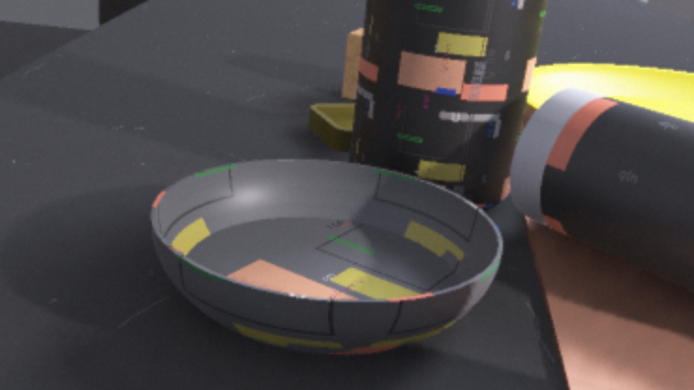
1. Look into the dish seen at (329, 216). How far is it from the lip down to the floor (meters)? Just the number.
0.020
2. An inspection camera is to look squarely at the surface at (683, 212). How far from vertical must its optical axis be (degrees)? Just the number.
78
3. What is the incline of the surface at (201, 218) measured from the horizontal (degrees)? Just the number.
58
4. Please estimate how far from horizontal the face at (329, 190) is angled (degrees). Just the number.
68
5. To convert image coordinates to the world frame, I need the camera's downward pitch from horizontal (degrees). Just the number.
21
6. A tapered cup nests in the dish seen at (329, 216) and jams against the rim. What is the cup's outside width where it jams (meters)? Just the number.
0.110
